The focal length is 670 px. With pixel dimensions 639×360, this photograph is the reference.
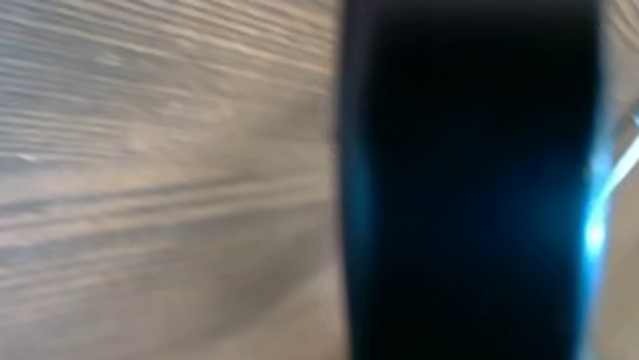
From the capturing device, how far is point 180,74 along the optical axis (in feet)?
0.799

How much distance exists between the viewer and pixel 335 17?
26.3 centimetres

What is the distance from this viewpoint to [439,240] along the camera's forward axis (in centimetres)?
4.5

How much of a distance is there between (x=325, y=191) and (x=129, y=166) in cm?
11.1

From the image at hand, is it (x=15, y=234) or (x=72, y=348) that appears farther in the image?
(x=72, y=348)

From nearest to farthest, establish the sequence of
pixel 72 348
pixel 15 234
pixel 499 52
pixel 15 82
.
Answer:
pixel 499 52 → pixel 15 82 → pixel 15 234 → pixel 72 348

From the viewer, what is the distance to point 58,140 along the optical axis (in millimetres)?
236

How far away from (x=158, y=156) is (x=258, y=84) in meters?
0.046

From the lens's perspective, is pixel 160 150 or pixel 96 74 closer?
pixel 96 74

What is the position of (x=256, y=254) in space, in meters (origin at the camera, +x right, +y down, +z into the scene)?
(-0.030, 0.037, 0.352)

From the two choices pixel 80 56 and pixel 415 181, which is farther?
pixel 80 56

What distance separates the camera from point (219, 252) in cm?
33.2

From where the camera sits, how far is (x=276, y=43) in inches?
10.11

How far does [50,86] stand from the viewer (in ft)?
0.724

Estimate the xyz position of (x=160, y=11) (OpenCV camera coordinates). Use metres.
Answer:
(-0.049, -0.054, 0.221)

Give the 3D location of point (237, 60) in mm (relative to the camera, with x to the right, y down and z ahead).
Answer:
(-29, -44, 252)

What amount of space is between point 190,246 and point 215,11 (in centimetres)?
12.2

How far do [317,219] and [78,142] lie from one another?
0.148 metres

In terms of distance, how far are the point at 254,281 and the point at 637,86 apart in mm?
338

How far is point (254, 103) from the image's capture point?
27.3 cm

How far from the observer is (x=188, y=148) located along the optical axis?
0.271 meters

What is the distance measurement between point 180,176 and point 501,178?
9.70 inches

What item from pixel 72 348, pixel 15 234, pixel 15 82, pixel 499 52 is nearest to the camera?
pixel 499 52
